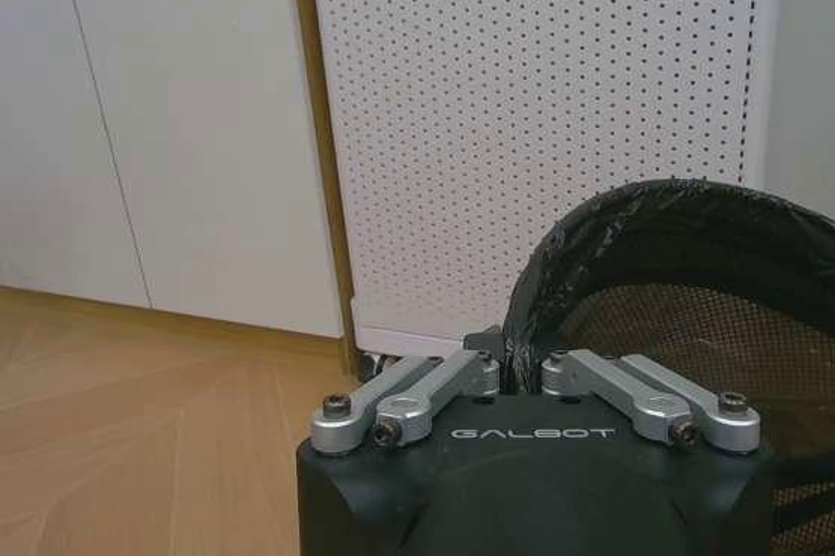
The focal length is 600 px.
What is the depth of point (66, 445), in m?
0.810
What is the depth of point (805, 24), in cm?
96.2
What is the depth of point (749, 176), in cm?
65.1
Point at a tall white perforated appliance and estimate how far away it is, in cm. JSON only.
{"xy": [549, 11], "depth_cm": 67.6}
